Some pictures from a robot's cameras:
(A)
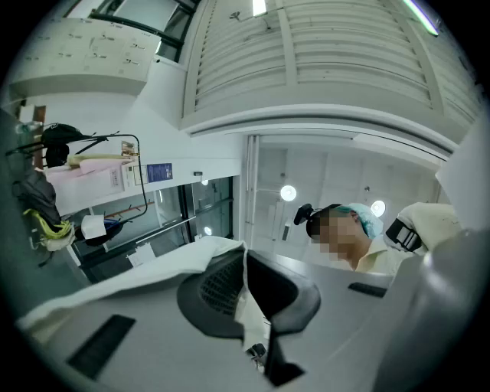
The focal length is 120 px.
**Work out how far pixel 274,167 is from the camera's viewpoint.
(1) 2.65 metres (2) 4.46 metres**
2

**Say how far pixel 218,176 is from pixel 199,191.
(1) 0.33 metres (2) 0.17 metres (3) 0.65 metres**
3

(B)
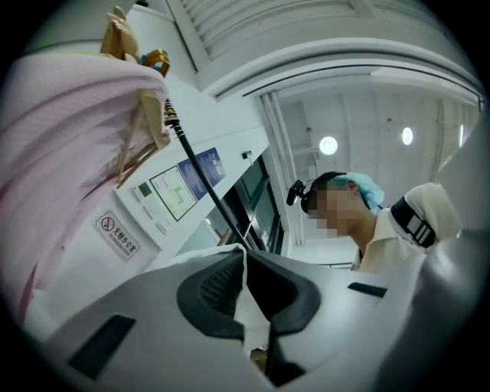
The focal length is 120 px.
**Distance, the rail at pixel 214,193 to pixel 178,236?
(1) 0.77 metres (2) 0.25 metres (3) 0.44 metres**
3

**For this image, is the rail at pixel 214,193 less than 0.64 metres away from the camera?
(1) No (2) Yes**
2

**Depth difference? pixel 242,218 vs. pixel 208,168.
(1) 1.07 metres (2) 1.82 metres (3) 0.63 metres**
1

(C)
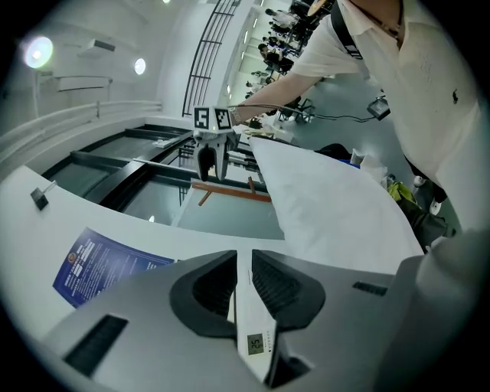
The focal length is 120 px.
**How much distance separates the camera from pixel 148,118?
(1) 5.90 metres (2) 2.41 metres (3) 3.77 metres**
2

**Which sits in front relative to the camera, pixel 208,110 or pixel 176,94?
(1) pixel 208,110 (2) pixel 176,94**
1

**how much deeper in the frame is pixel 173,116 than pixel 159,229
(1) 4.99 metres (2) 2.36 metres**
2

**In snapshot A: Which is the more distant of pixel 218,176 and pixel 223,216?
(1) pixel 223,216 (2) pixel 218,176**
1

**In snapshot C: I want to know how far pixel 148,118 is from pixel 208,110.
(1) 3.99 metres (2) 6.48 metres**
1

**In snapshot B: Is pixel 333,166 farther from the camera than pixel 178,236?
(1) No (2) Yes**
2

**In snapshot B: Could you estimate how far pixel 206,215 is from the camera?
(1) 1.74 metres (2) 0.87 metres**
2

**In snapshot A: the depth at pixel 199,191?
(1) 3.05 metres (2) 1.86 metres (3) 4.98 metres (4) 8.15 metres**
1

